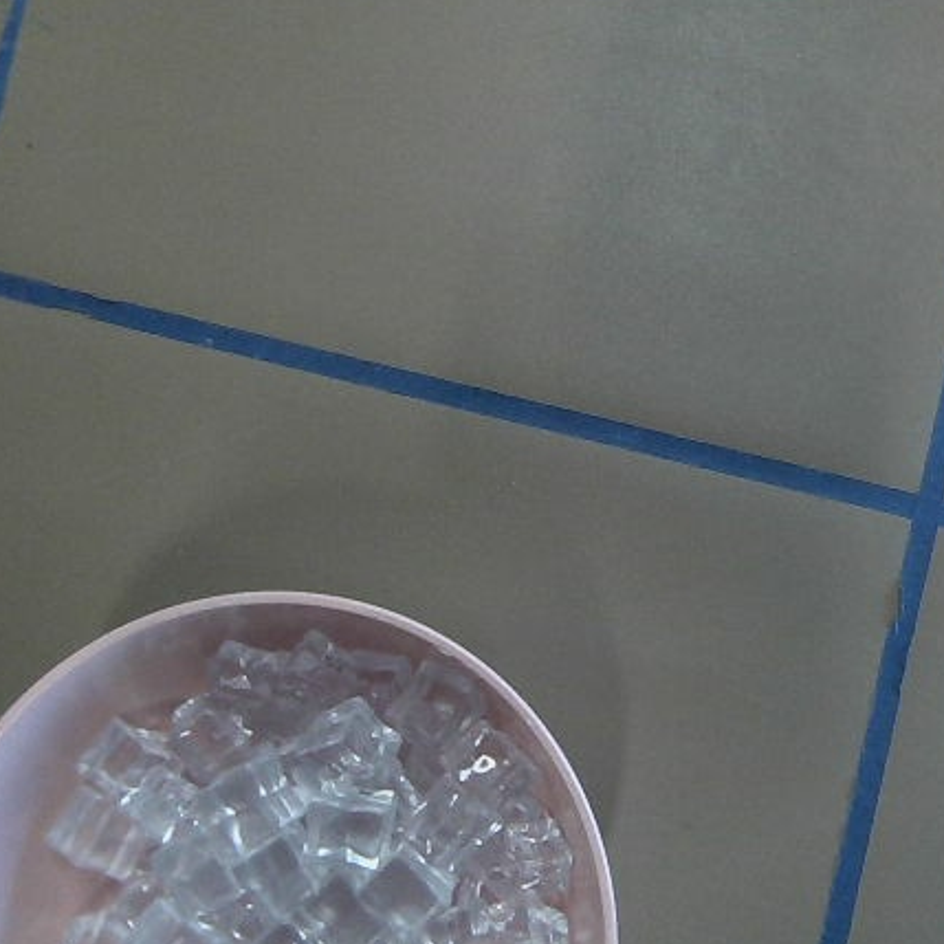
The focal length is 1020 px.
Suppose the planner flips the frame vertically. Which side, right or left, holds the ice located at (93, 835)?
left

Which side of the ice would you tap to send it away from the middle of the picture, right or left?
right

